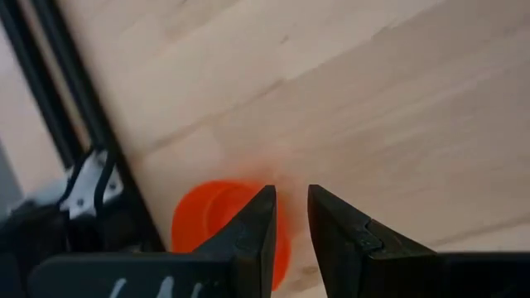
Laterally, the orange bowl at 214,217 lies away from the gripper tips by 6.5cm left.
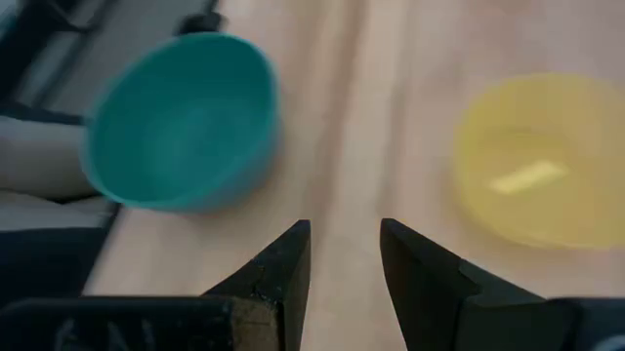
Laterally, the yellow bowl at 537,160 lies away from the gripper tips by 15.1cm right.
